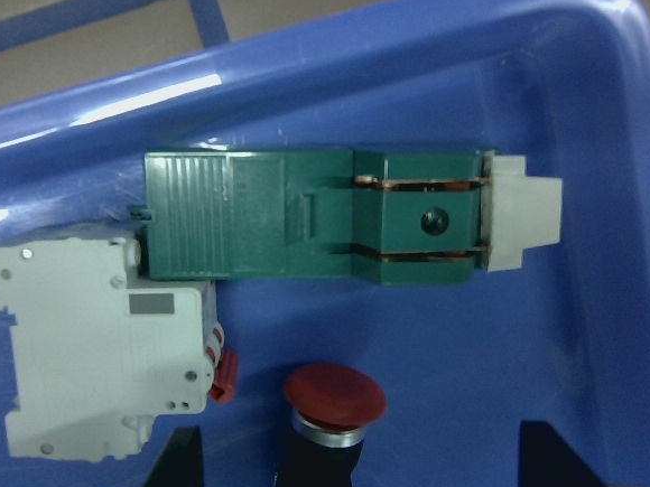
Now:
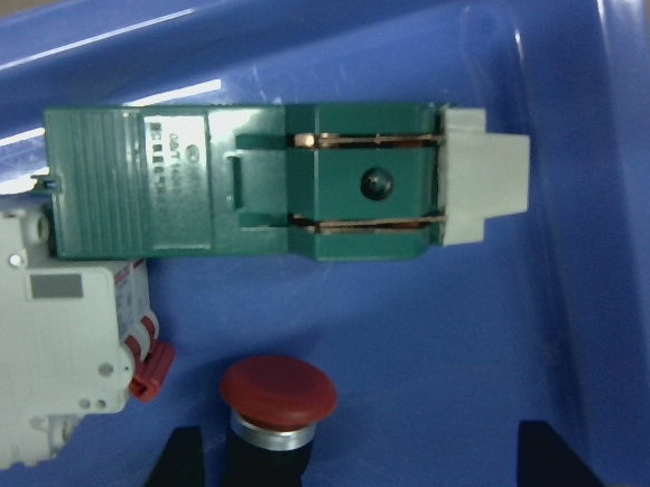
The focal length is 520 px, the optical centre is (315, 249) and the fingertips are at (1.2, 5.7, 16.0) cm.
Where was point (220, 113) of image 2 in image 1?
[296, 157]
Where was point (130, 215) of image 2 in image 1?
[215, 243]
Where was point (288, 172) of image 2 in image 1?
[354, 208]
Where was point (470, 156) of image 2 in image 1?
[512, 196]
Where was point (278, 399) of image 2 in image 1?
[336, 402]
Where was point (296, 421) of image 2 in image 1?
[350, 422]
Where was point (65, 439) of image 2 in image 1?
[148, 436]
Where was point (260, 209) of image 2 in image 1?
[329, 239]
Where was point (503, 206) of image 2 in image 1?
[539, 238]
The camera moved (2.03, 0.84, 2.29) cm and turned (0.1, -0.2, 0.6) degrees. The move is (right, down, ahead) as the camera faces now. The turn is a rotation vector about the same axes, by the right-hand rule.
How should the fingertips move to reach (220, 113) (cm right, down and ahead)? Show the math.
Same point in image 1: (296, 157)
Lens distortion: small
With the camera's turn undone = (296, 157) rotated by (-0.1, 0.2, -0.6) degrees = (297, 158)
Shift in x = 297 − 220 = 77 px
Pixels from centre = 297 − 315 = -18 px
Depth = (focal length × move right − pixels from centre × move ahead) ÷ shift = (520 × 2.03 − (-18) × 2.29) ÷ 77 = (1055.6 − (-41.22)) ÷ 77 = 1096.82 ÷ 77 = 14.2 cm
Right of the camera = (x − centre x) × depth ÷ focal length = (220 − 315) × 14.2 ÷ 520 = -2.6 cm
Down from the camera = (y − centre y) × depth ÷ focal length = (113 − 249) × 14.2 ÷ 520 = -3.7 cm
Offset = (right, down, depth) − fingertips = (-2.6, -3.7, 14.2) − (1.2, 5.7, 16.0) = (-3.8, -9.4, -1.8) cm
Between the fingers? no
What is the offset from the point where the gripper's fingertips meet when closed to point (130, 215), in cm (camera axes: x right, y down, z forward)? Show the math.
Same point in image 1: (215, 243)
Lens distortion: small
With the camera's turn undone = (215, 243) rotated by (-0.1, 0.2, -0.6) degrees = (217, 245)
Shift in x = 217 − 130 = 87 px
Pixels from centre = 217 − 315 = -98 px
Depth = (focal length × move right − pixels from centre × move ahead) ÷ shift = (520 × 2.03 − (-98) × 2.29) ÷ 87 = (1055.6 − (-224.42)) ÷ 87 = 1280.02 ÷ 87 = 14.7 cm
Right of the camera = (x − centre x) × depth ÷ focal length = (130 − 315) × 14.7 ÷ 520 = -5.2 cm
Down from the camera = (y − centre y) × depth ÷ focal length = (215 − 249) × 14.7 ÷ 520 = -1.0 cm
Offset = (right, down, depth) − fingertips = (-5.2, -1.0, 14.7) − (1.2, 5.7, 16.0) = (-6.4, -6.7, -1.3) cm
Between the fingers? no
